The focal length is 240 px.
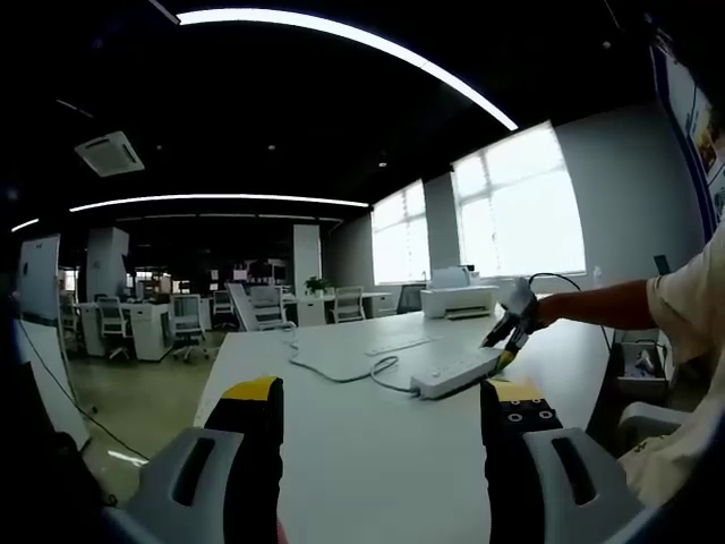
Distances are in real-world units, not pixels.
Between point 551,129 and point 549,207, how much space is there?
3.333ft

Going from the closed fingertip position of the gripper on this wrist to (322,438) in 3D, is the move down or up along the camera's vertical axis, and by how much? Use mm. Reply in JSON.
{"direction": "down", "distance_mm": 173}

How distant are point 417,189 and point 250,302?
319.5 centimetres

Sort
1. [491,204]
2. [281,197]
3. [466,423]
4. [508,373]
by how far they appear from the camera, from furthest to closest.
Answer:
[281,197] → [491,204] → [508,373] → [466,423]

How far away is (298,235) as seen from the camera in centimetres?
563.8

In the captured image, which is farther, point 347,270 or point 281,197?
point 347,270

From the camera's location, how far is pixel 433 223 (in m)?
3.62

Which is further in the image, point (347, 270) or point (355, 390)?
point (347, 270)

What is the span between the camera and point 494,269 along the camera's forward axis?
2.84 meters

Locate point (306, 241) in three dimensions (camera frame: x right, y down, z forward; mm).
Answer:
(-1786, -776, 5739)

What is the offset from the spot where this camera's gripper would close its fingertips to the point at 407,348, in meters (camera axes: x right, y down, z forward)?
(0.094, 0.185, 0.594)

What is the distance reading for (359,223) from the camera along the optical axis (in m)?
5.55

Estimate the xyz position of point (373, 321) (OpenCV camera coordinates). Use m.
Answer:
(-0.027, 0.266, 1.305)

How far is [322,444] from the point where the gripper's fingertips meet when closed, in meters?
0.22

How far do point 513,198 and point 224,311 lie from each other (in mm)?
5640

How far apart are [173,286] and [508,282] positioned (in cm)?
512.7

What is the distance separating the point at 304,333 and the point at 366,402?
0.68m

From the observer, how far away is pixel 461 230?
323.3 centimetres

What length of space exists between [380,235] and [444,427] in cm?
473.7

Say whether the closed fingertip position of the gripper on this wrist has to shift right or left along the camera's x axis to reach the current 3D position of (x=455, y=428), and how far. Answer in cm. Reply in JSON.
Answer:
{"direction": "right", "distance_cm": 11.0}

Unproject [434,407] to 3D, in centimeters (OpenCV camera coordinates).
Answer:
(9.2, 21.8, 33.7)

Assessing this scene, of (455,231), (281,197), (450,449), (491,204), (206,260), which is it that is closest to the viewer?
(450,449)

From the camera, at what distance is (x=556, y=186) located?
2021mm

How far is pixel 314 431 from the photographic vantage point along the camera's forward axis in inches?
10.94

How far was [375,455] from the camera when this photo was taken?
226 mm

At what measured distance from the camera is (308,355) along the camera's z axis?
67.1 centimetres

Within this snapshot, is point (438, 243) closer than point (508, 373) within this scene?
No
